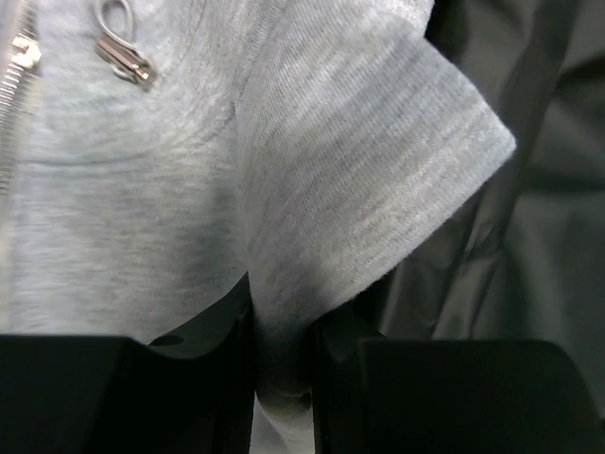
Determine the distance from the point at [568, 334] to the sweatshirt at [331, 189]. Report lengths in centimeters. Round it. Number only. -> 22
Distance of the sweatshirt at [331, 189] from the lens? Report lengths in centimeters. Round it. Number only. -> 10
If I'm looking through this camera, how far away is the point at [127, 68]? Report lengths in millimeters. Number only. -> 144
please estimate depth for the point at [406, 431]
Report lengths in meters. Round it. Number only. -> 0.03
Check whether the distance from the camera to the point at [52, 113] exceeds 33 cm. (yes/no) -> No.
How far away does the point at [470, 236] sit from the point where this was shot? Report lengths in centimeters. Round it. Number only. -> 17
